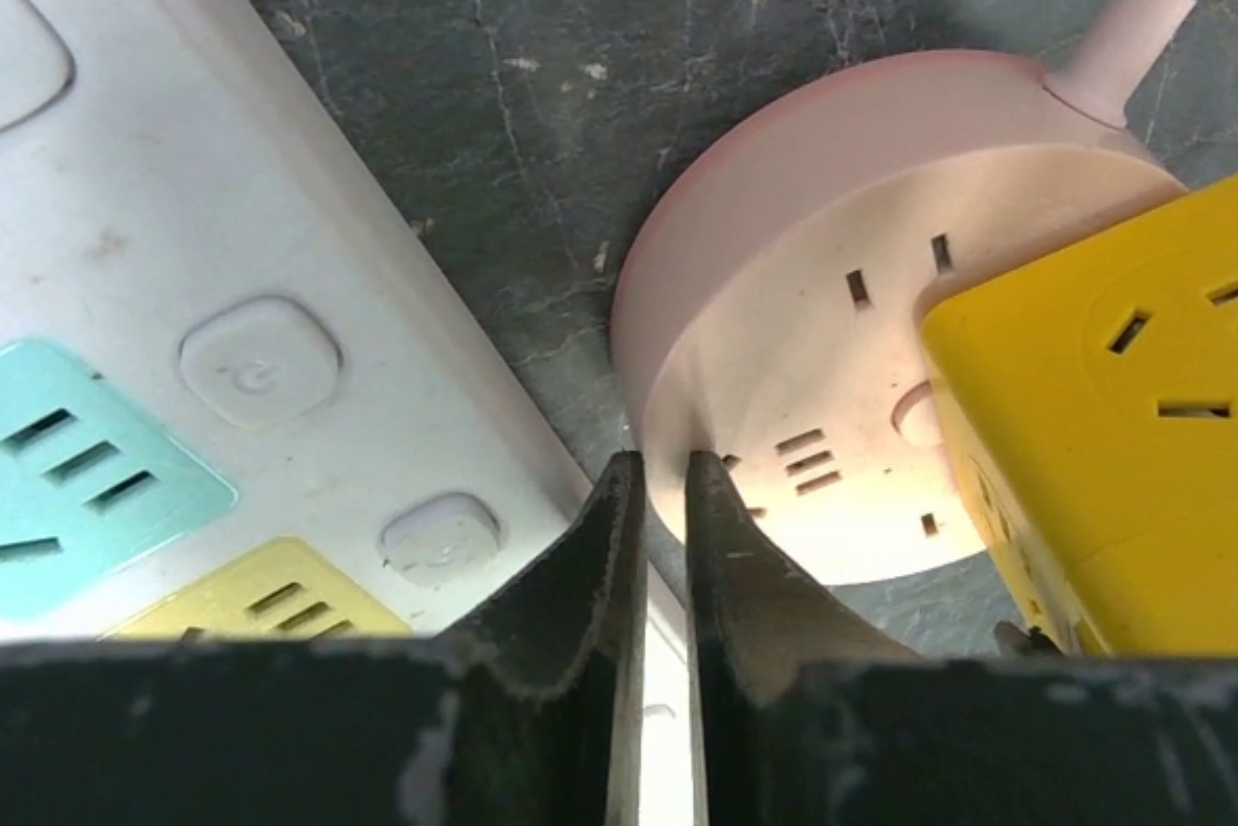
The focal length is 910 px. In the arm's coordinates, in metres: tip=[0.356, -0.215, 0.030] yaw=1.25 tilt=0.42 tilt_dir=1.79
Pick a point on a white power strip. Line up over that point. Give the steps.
White power strip: pixel (78, 198)
Where the gripper would land: (614, 374)
Offset right in the image ≈ -0.062 m
Offset up in the image ≈ 0.067 m
Image right, in the arm's axes = (cos(yaw), sin(yaw)) = (cos(1.25), sin(1.25)) = (0.315, 0.949)
Image up, in the arm's axes = (-sin(yaw), cos(yaw)) = (-0.949, 0.315)
Move = offset right * image right + offset up * image up = -0.062 * (0.315, 0.949) + 0.067 * (-0.949, 0.315) = (-0.083, -0.038) m
Target = tip + move = (0.356, -0.215) + (-0.083, -0.038) = (0.273, -0.253) m
Distance to move = sqrt((-0.083)^2 + (-0.038)^2) = 0.091 m
Already lined up (within 0.02 m)? 0.091 >= 0.02, so no
